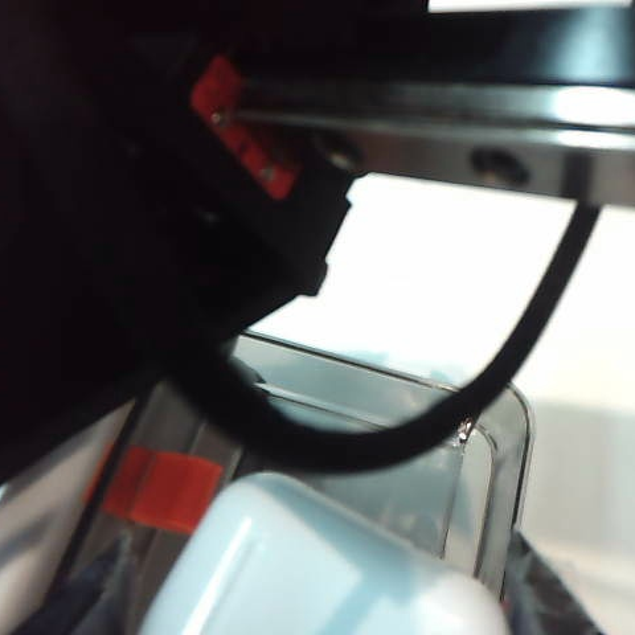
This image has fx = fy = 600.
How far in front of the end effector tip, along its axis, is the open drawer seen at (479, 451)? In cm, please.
14.2 cm
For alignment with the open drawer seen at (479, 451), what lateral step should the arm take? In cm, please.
5.3 cm to the right
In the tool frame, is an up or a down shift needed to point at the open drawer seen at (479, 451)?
down
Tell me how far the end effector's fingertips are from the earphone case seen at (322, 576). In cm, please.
1.1 cm
